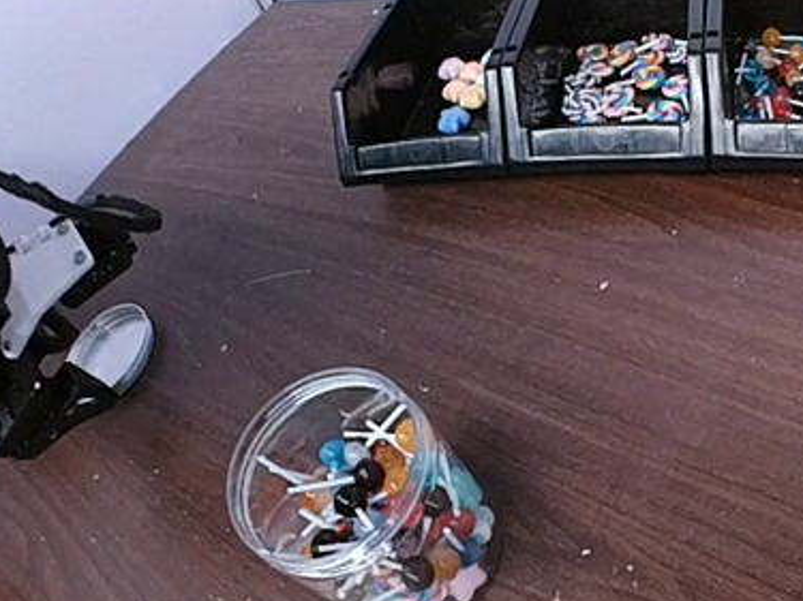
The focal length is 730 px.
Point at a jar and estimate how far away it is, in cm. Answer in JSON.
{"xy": [347, 490], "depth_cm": 29.3}
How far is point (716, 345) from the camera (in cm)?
35.5
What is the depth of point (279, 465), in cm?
29.5
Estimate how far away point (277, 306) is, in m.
0.464
